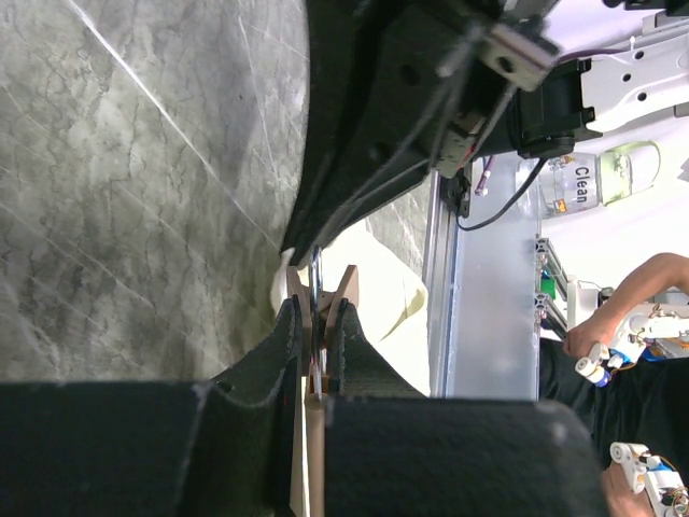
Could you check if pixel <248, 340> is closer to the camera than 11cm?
no
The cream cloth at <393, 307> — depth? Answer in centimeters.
36.9cm
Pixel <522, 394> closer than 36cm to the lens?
no
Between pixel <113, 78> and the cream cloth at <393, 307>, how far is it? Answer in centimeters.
26.6cm
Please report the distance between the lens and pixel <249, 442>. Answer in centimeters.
4.8cm
